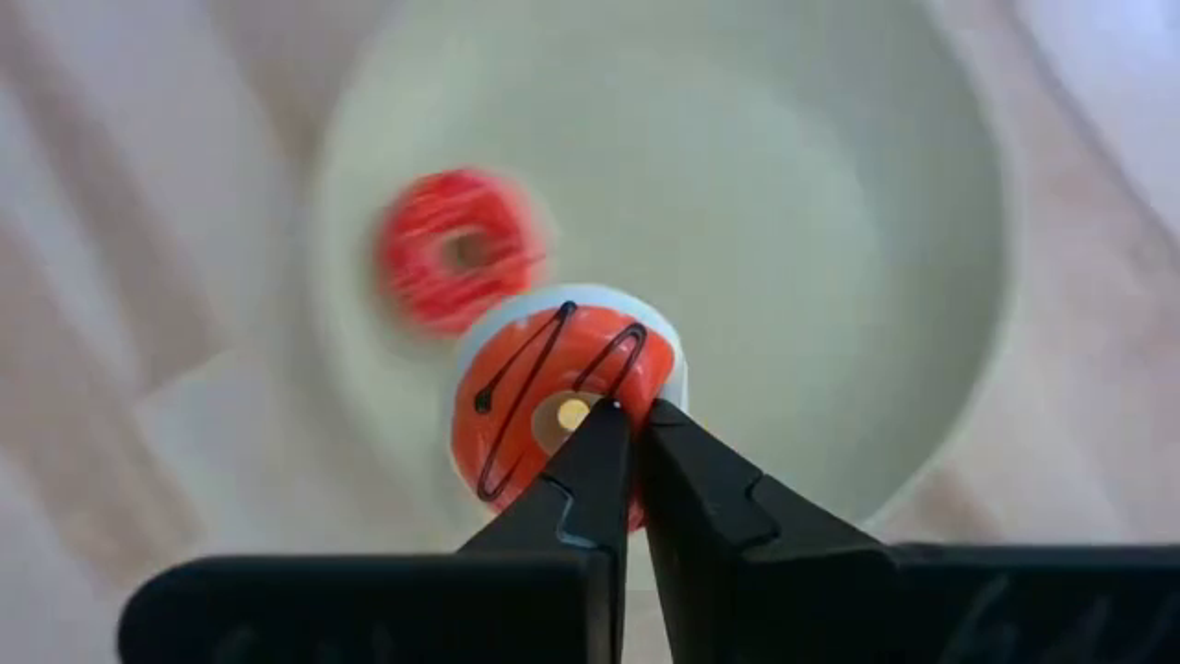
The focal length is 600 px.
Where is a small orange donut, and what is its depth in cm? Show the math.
Position in the image: (579, 349)
Opposite edges: (452, 448), (654, 330)
Size in the image = sqrt((654 - 452)^2 + (448 - 330)^2) = 234 px
Physical size ≈ 4.4 cm
Distance = focal length * physical size / size in the image = 600 * 4.4 / 234 = 11.3 cm
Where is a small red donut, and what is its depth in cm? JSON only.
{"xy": [456, 214], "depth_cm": 17.9}
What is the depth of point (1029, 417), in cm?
20.1
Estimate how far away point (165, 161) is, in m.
0.198
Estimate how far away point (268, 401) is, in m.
0.201
